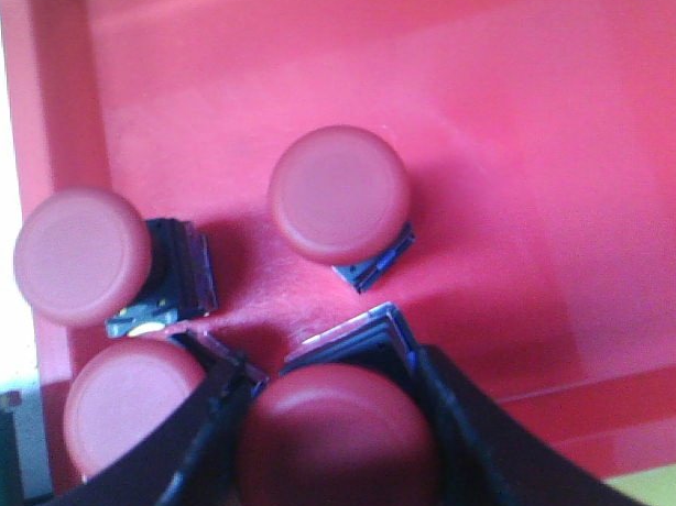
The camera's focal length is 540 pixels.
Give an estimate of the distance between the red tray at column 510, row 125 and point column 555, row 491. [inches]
Somewhere around 7.0 inches.
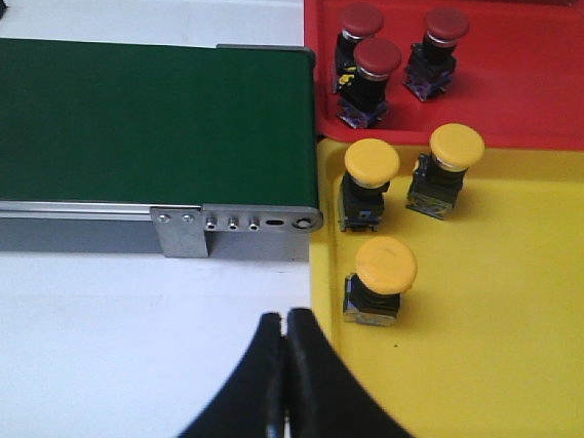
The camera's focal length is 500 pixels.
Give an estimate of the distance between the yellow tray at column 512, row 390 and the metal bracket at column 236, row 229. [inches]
Somewhere around 8.4 inches.
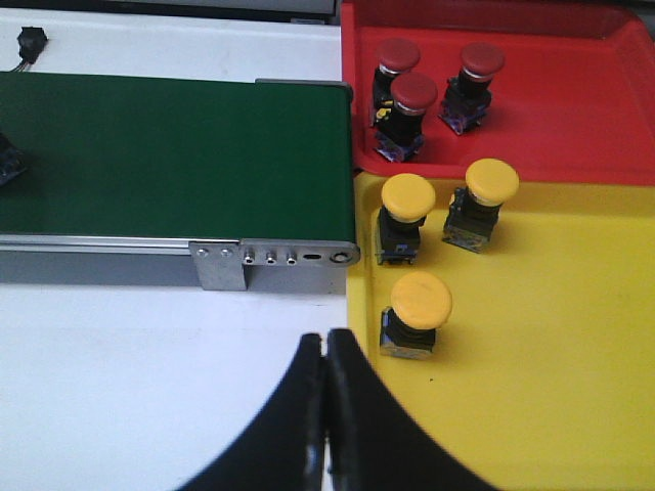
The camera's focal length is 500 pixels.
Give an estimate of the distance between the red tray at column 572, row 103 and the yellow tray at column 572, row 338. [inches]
Somewhere around 10.1 inches.
